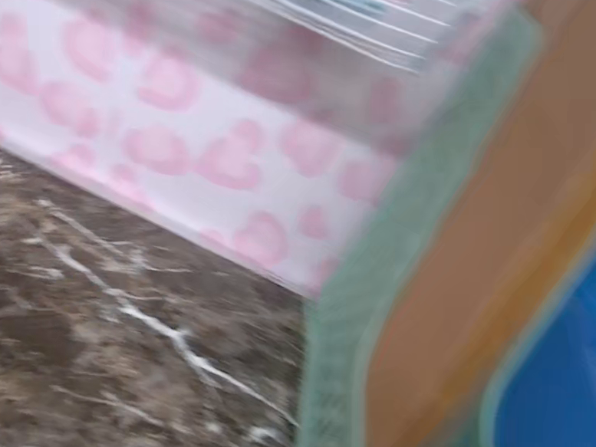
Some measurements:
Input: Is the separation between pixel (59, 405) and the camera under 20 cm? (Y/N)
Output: N
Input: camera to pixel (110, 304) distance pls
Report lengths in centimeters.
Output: approximately 41.7 cm
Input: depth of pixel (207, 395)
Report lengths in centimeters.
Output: approximately 40.0 cm
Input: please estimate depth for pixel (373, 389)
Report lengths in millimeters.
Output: approximately 321 mm
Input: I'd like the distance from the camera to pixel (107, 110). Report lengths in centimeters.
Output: approximately 51.5 cm
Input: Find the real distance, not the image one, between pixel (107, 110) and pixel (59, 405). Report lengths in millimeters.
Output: approximately 300 mm
